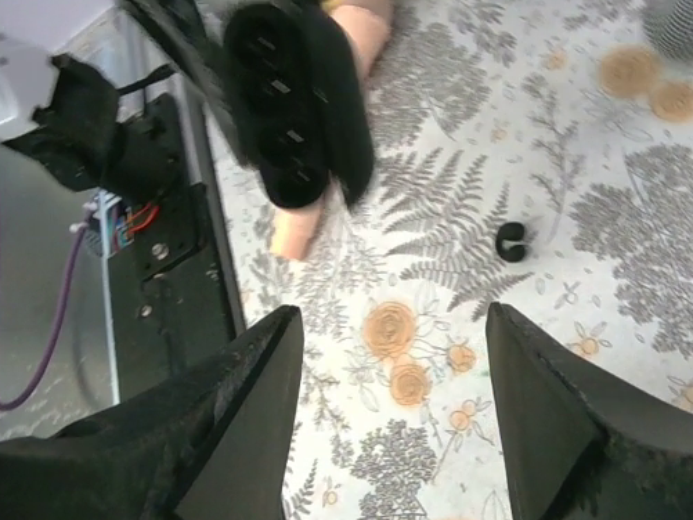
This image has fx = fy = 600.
The estimated depth of the table located at (690, 223) from the camera is thirty-three centimetres.
The distance between the camera and the black earbud located at (512, 241) comes out to thirty-eight centimetres.
When the spot at (172, 144) and the spot at (249, 262) are compared by camera distance, the farther is the spot at (172, 144).
